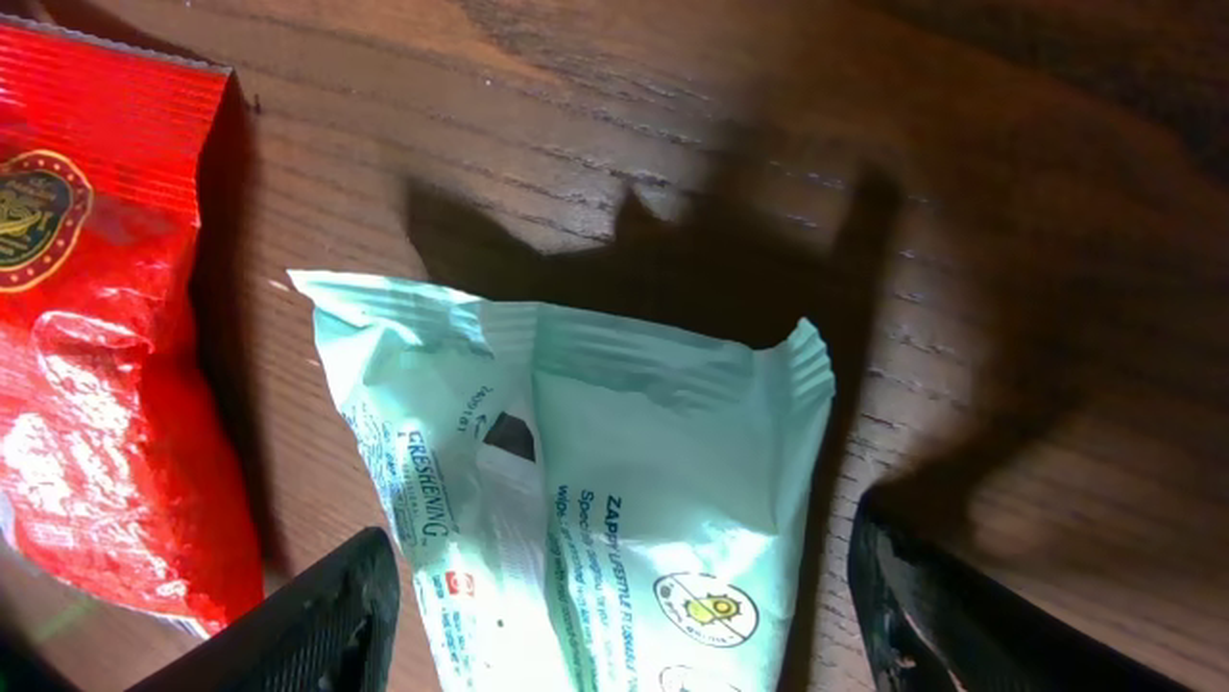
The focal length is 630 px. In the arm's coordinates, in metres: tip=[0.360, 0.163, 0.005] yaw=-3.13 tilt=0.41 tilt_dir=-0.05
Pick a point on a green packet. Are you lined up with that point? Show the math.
Green packet: at (590, 443)
Where the gripper would land: (607, 572)
Error right in the image ≈ -0.001 m
Error up in the image ≈ 0.024 m
Image right, in the arm's axes = (cos(yaw), sin(yaw)) = (cos(-3.13), sin(-3.13)) = (-1.000, -0.012)
Image up, in the arm's axes = (-sin(yaw), cos(yaw)) = (0.012, -1.000)
Move = error right × image right + error up × image up = -0.001 × (-1.000, -0.012) + 0.024 × (0.012, -1.000) = (0.001, -0.024) m
New position = tip + move = (0.360, 0.163) + (0.001, -0.024) = (0.361, 0.139) m
Distance to move = √(0.001² + (-0.024)²) = 0.024 m
Lined up (within 0.02 m)? 0.024 ≥ 0.02, so no
